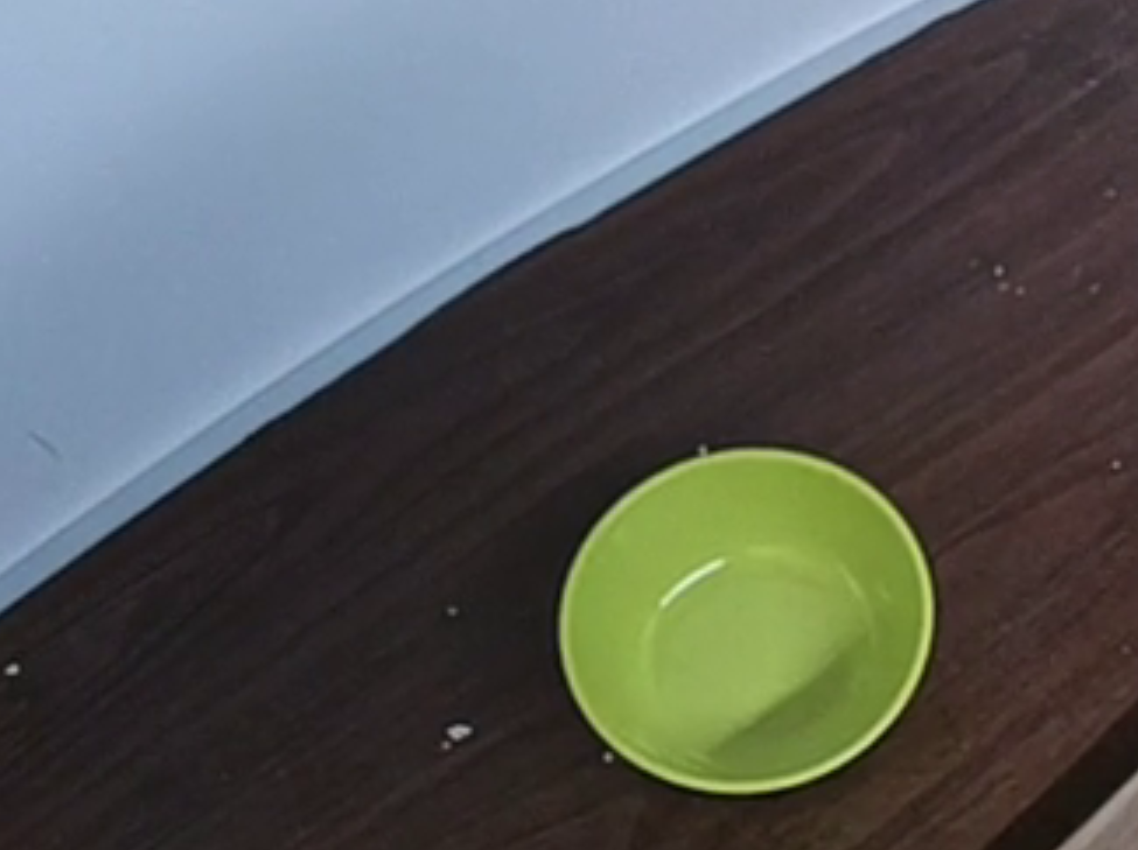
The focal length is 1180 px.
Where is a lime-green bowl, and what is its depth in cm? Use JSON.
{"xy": [747, 613], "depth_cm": 39.1}
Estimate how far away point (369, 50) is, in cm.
43.6
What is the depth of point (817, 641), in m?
0.383
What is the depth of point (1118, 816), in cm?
32.5
